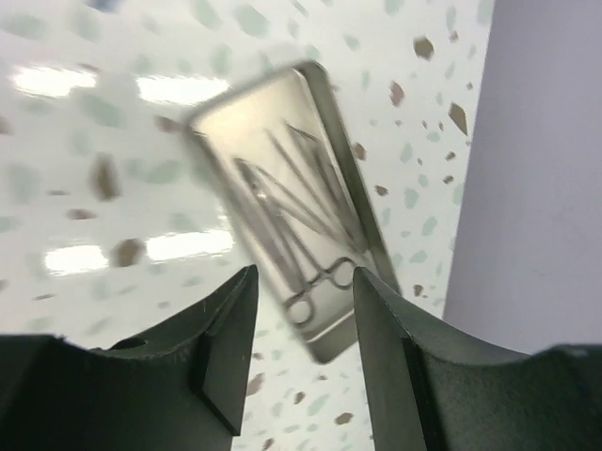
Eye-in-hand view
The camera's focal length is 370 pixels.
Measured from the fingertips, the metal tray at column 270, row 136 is 12.0 centimeters away.
